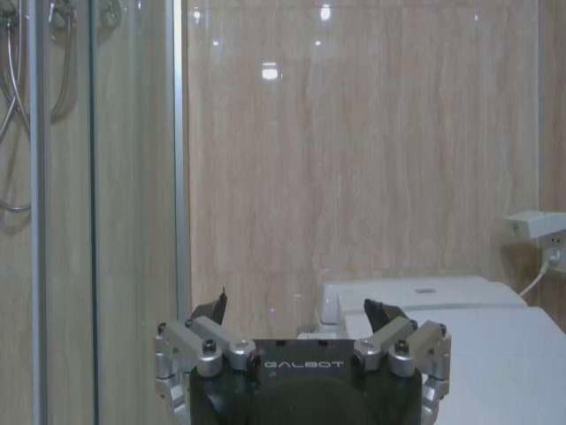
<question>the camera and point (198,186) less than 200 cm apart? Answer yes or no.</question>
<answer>Yes</answer>
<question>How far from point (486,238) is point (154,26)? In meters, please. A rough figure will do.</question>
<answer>1.03</answer>
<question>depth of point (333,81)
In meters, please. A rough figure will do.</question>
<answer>0.87</answer>
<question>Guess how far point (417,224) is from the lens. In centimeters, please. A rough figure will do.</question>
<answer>86</answer>
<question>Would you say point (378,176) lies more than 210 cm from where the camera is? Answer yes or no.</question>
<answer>No</answer>
